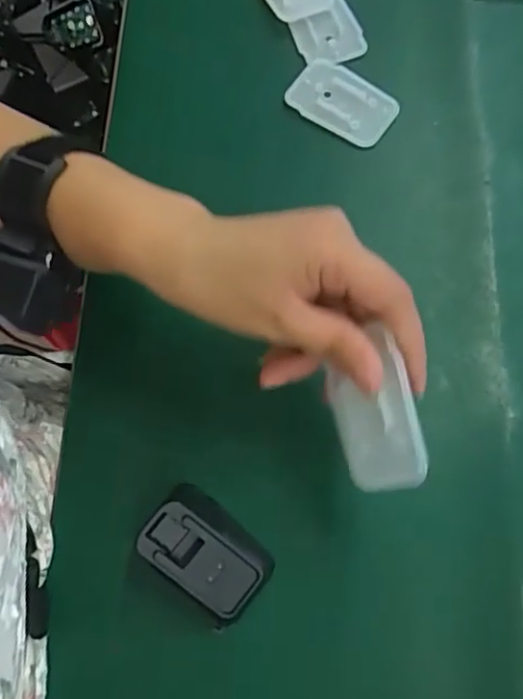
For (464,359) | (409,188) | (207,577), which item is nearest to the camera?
(207,577)

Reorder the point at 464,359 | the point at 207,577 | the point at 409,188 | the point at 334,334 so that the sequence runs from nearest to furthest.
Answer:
1. the point at 334,334
2. the point at 207,577
3. the point at 464,359
4. the point at 409,188

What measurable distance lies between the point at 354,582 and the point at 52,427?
19.4 cm

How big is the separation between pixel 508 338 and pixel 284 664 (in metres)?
0.215

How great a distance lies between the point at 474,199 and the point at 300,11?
179mm

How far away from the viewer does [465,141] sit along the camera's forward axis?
0.376 meters

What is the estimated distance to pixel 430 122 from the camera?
0.388 m

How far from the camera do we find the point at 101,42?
1.966ft

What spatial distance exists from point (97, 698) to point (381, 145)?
0.357 m

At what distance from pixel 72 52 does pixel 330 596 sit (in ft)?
1.844

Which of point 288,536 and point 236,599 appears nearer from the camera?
point 236,599

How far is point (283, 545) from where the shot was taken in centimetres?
35.6

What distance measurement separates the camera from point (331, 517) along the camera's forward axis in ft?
1.162

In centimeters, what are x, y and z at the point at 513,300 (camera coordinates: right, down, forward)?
(14.7, -2.8, 34.7)

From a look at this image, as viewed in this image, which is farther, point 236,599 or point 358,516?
point 358,516

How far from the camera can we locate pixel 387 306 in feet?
0.818

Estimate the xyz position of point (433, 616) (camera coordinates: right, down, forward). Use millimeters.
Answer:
(91, 140, 320)

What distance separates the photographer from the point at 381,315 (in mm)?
253

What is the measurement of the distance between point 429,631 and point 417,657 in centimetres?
1.4

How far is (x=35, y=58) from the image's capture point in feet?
1.983

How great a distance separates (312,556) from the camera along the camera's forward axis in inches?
13.81

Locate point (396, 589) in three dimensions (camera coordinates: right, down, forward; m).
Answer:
(0.074, 0.130, 0.331)
